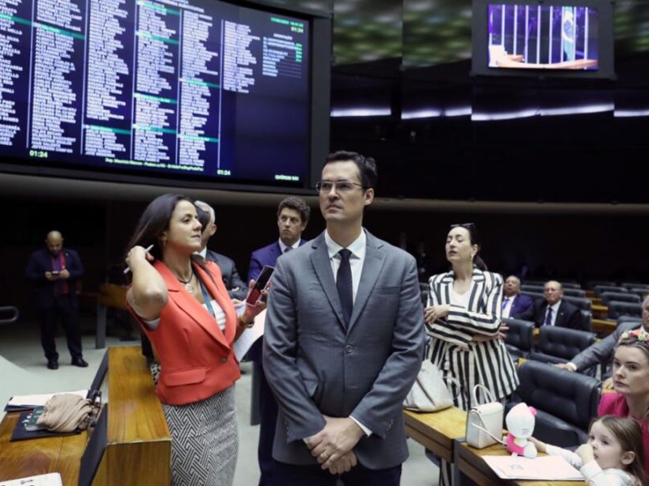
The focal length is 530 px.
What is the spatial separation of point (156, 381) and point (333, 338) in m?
0.69

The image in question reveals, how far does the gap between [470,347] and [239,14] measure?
5080 mm

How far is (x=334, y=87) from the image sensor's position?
11095mm

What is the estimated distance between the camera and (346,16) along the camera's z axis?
10072 millimetres

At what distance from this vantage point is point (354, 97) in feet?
36.8

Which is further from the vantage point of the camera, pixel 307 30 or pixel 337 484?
pixel 307 30

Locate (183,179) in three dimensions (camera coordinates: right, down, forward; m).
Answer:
(-1.60, -0.73, 5.99)

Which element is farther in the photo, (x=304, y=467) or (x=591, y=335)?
(x=591, y=335)

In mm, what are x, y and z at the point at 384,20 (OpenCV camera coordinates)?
(1169, -4371, 10332)

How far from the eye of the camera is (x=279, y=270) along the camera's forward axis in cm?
165

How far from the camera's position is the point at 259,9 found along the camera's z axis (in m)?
6.31

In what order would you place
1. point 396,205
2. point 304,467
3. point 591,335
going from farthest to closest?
point 396,205
point 591,335
point 304,467

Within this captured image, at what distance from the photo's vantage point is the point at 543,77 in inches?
438

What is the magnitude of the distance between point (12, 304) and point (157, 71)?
709 cm

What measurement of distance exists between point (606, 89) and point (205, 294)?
43.8 feet

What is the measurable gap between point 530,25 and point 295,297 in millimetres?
10975

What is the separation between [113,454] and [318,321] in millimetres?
633

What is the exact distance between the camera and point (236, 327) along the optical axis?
195 centimetres

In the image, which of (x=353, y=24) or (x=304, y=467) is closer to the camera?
(x=304, y=467)

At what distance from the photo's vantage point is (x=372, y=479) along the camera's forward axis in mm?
1539

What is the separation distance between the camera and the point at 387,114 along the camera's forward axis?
1148 cm

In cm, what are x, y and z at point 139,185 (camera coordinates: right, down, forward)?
(-214, -66, 608)

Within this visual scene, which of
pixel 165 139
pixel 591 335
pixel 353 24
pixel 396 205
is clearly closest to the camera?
pixel 591 335
